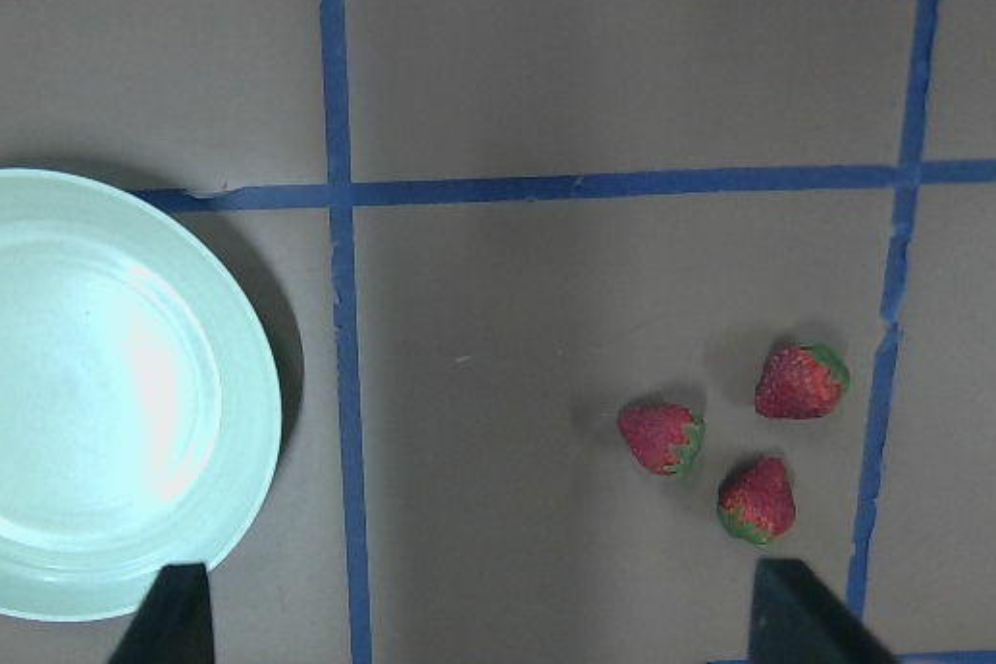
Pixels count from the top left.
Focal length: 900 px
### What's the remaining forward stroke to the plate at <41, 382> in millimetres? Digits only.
232

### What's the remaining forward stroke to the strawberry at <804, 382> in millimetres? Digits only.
221

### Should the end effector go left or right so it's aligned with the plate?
left

